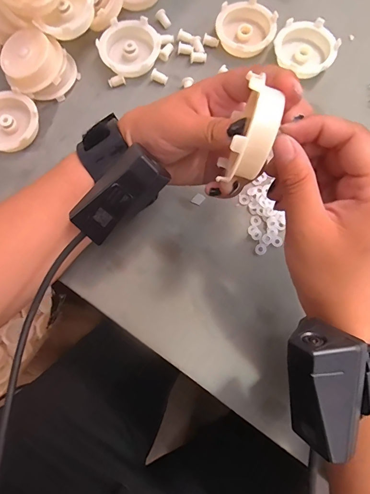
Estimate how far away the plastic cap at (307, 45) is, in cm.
32.0
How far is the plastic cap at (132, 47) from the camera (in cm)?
32.2
